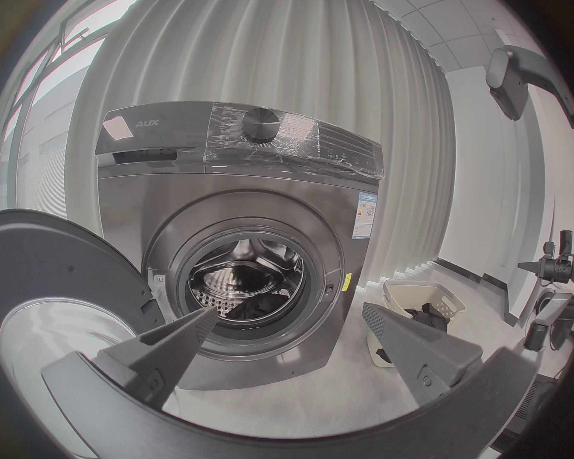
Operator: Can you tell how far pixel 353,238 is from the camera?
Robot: From the lens, pixel 353,238 is about 347 mm away.
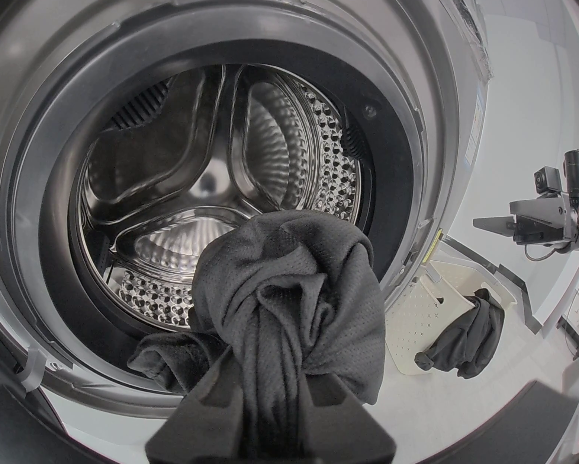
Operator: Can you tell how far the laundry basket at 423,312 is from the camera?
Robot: From the lens, the laundry basket at 423,312 is about 497 mm away.
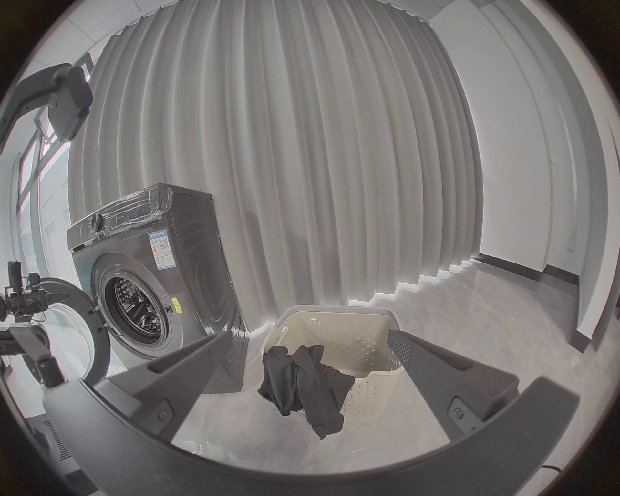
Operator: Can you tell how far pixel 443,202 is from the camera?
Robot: From the lens, pixel 443,202 is about 1063 mm away.
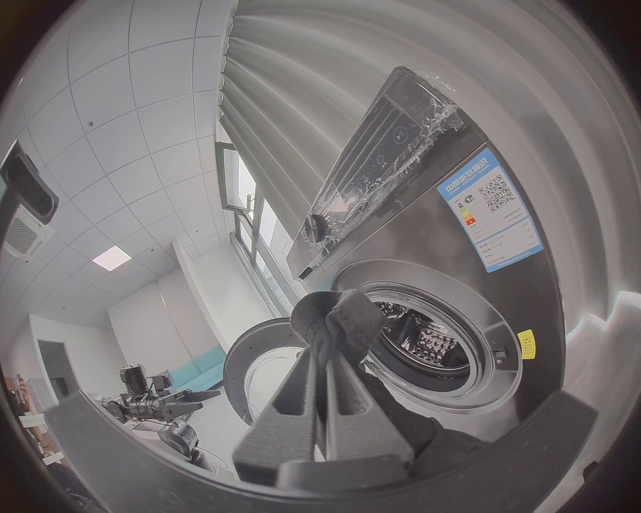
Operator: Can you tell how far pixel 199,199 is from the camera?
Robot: From the lens, pixel 199,199 is about 2394 mm away.
